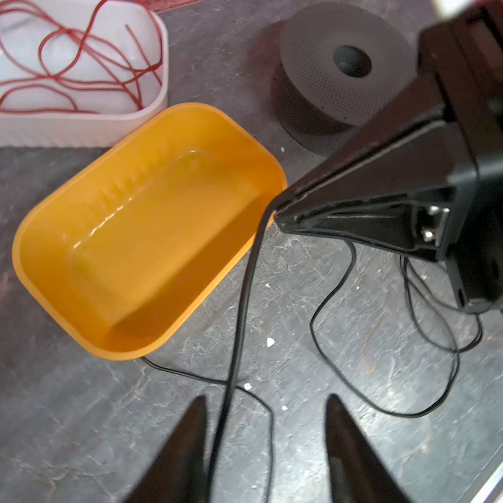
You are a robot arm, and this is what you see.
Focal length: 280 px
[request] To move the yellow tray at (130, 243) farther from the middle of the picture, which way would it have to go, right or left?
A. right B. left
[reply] B.
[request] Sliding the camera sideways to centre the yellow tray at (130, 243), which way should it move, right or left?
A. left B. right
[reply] A.
